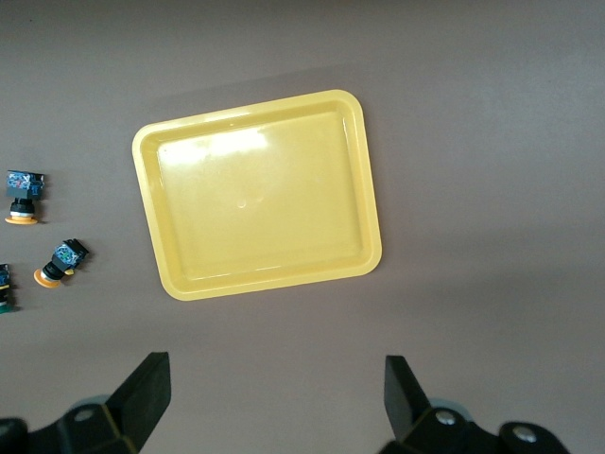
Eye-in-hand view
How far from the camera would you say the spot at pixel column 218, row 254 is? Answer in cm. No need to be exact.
~57 cm
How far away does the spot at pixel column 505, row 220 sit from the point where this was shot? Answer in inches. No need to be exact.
~21 in
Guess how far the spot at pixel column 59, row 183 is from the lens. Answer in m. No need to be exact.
~0.57 m
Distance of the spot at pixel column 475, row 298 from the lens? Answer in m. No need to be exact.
~0.56 m
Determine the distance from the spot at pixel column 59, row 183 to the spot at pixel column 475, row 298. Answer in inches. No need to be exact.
~26 in
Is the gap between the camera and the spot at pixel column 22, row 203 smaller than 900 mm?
Yes
